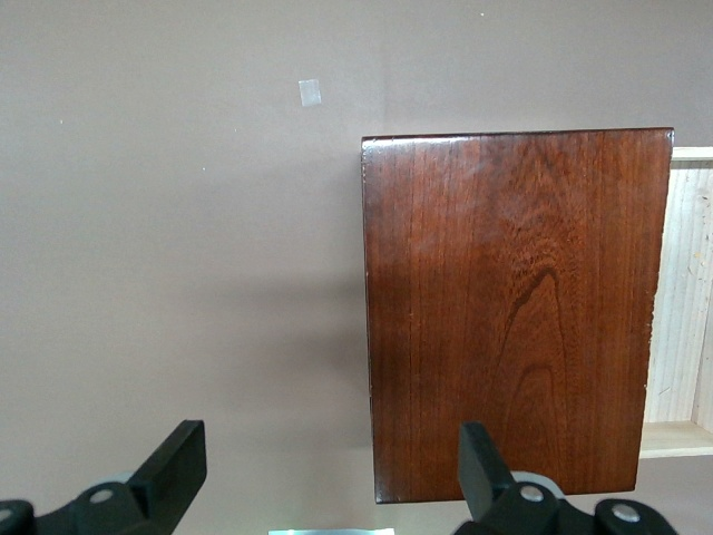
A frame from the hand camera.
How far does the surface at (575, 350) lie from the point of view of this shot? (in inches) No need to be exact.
15in
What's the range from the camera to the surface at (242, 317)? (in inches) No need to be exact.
23in
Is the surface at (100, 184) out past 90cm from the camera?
No
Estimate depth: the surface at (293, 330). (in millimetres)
599mm
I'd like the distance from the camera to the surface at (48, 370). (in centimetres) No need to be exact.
61cm
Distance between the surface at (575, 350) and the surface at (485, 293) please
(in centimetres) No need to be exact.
10cm
